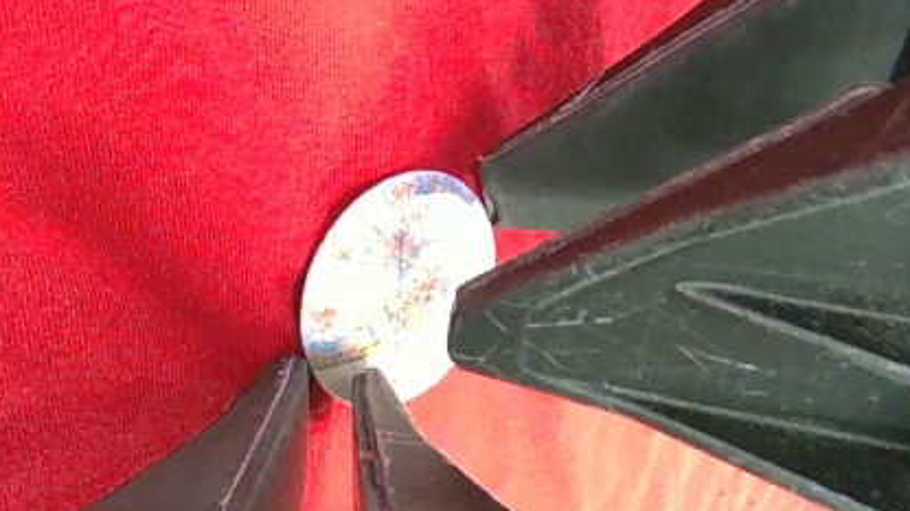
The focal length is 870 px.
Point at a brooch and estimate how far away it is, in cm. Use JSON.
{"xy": [395, 286], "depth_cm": 14.8}
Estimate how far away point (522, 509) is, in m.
0.209
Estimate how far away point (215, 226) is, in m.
0.126
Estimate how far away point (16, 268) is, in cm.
11.0
